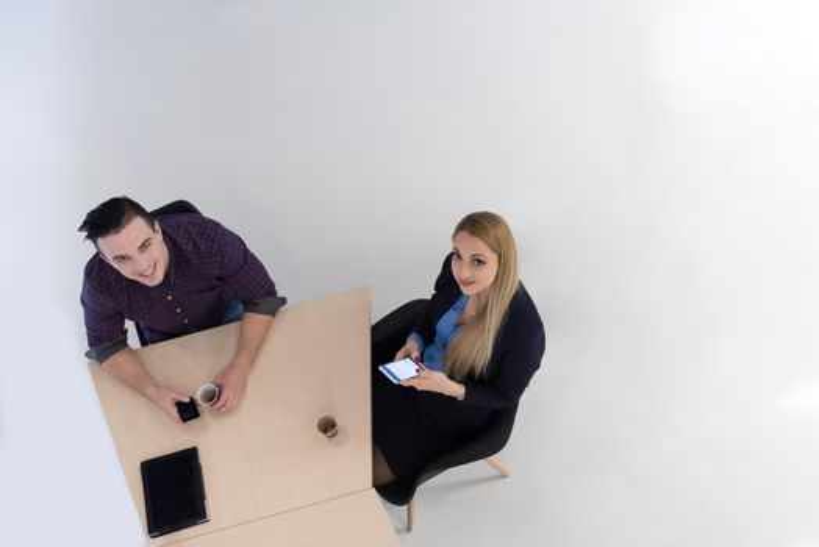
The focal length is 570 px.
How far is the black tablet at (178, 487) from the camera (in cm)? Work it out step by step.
Opposite edges: (168, 453), (178, 531)
Real size: about 24.9 cm
Size in pixels = sqrt((178 - 168)^2 + (531 - 453)^2) = 79 px
Depth = focal length * real size / size in pixels = 570 * 24.9 / 79 = 179.7 cm
